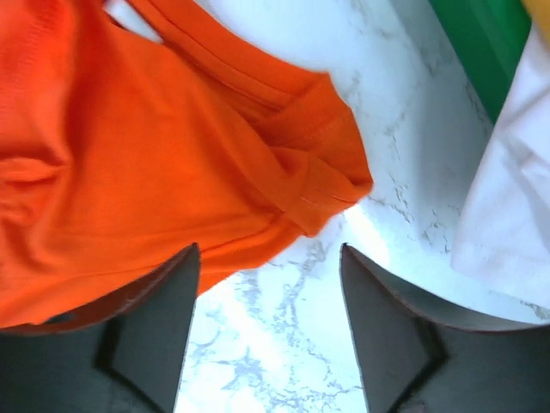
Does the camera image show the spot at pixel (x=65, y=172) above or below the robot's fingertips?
above
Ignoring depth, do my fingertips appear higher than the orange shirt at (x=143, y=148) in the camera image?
no
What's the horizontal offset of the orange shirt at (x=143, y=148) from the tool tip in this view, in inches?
left: 2.8 inches
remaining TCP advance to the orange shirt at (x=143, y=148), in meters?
0.070 meters
